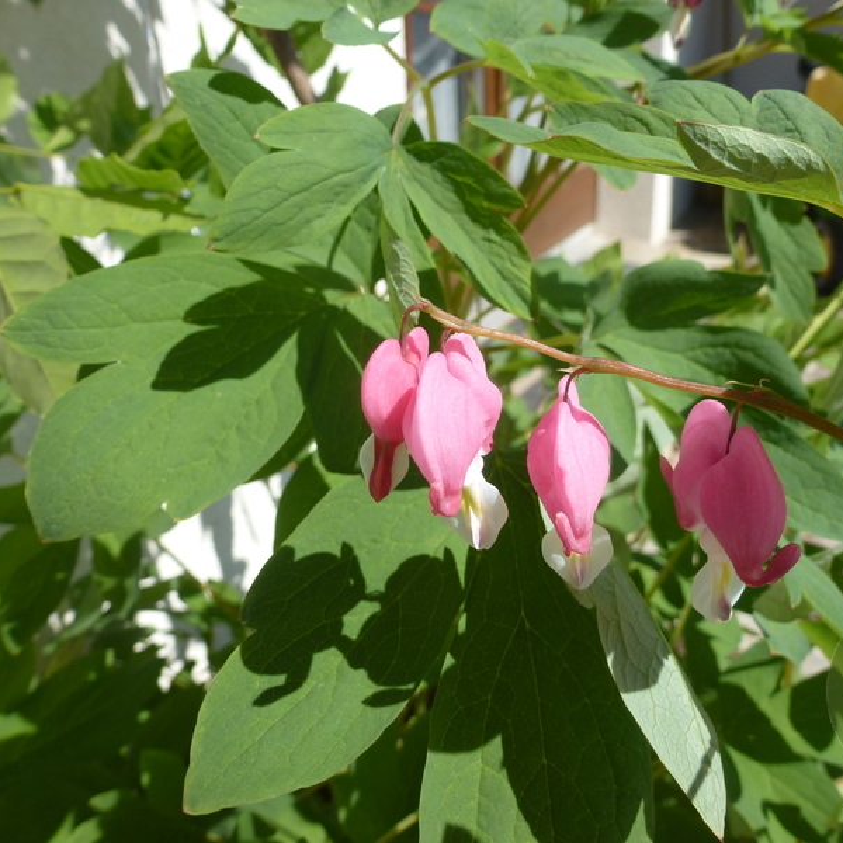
The overall length of the drooping flower cluster @ [568, 471] works out to 6.0 cm.
In this image, the depth of the small green leaflet @ [326, 648] is roughly 14.3 cm.
From the image, the width of the small green leaflet @ [326, 648] is estimated at 2.6 cm.
